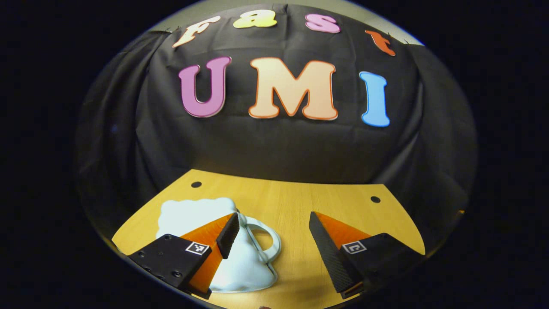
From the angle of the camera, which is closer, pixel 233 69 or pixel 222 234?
pixel 222 234

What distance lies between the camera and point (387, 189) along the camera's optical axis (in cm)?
51.8

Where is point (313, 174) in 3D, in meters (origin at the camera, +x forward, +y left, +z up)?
(0.604, -0.177, -0.086)

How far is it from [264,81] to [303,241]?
0.625 meters

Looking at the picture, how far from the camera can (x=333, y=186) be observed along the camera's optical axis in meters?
0.598

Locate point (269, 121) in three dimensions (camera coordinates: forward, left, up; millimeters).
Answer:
(515, 19, 159)

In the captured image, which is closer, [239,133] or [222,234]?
[222,234]

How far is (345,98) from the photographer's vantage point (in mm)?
441

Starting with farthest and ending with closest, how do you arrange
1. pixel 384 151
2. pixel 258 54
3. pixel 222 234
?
pixel 384 151
pixel 258 54
pixel 222 234

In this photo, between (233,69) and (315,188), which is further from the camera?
(315,188)

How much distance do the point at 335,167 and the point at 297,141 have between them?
221mm

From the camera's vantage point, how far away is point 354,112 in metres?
0.455

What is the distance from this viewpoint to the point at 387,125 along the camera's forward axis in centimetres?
44.7

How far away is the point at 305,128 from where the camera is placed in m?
0.511

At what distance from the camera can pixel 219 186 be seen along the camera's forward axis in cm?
58.5

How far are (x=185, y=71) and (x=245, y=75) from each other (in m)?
0.334

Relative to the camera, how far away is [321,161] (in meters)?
0.569

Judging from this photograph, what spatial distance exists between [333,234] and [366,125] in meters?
0.553

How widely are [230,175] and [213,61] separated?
0.632 meters

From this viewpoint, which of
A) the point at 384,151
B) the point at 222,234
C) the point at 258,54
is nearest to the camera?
the point at 222,234

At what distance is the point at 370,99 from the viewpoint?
42.0cm

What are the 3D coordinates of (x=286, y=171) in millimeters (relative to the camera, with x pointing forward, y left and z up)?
(613, -55, -70)

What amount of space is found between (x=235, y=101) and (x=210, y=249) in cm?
54.6
